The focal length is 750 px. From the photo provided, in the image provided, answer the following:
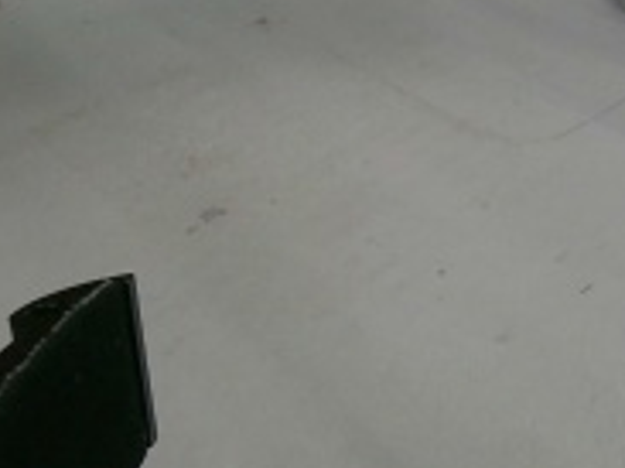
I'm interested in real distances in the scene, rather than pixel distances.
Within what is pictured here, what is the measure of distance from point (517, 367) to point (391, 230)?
0.068 m

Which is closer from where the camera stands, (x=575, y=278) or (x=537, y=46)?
(x=575, y=278)

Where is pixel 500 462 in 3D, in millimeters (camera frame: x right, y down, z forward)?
(46, 56, 174)

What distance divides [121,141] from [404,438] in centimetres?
17.6

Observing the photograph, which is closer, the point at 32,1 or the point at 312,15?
the point at 312,15

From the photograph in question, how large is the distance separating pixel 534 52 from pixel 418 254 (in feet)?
0.459

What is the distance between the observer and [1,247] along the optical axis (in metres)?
0.261

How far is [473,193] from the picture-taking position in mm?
254

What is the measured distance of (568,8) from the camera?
35.1 cm

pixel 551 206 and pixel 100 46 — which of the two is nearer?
pixel 551 206

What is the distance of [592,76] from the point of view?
0.303m

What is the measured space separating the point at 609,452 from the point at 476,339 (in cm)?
4.8

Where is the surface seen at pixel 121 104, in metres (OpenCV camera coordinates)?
(-0.077, -0.053, 0.324)

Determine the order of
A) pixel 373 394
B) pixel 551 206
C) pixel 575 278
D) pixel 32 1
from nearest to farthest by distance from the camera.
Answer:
pixel 373 394, pixel 575 278, pixel 551 206, pixel 32 1

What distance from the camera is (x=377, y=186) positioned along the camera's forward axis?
0.263 meters

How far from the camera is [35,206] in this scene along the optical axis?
27.7 cm

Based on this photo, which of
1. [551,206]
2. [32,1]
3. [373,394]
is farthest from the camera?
[32,1]

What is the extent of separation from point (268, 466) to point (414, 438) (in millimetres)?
37

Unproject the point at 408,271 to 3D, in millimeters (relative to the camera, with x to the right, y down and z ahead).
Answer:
(30, 12, 229)

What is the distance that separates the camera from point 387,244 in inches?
9.40

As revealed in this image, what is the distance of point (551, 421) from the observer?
18.1cm

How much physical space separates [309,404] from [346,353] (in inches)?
0.75

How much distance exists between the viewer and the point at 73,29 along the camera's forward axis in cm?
38.5
